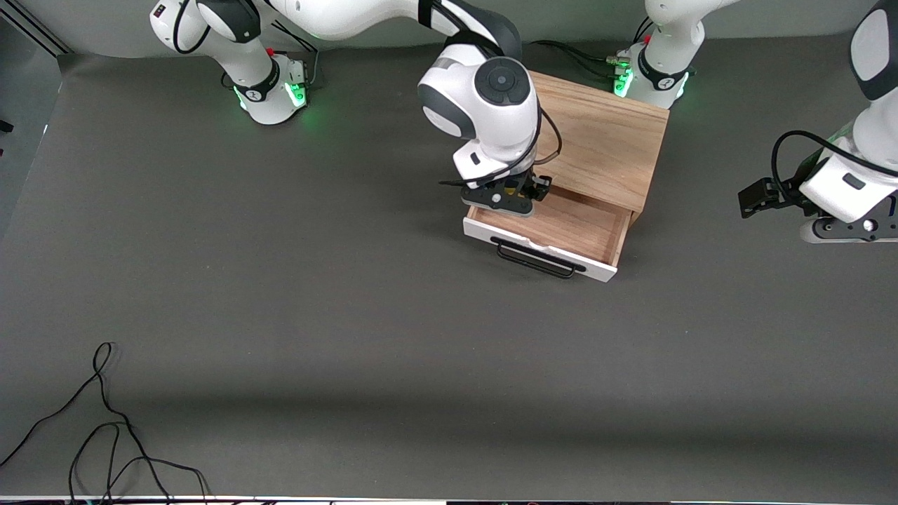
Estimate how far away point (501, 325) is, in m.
1.05
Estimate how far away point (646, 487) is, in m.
0.92
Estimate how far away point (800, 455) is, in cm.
92.4
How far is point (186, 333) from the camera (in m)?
1.07
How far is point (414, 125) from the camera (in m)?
1.24
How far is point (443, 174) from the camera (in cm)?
119.2
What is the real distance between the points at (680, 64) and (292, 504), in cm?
129.8
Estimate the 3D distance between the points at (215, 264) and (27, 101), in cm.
213.8
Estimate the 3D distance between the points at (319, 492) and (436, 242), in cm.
59.9
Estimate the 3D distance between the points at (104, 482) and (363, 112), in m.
1.03
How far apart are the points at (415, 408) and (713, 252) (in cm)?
78.4
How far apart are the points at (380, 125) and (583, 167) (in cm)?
58.3
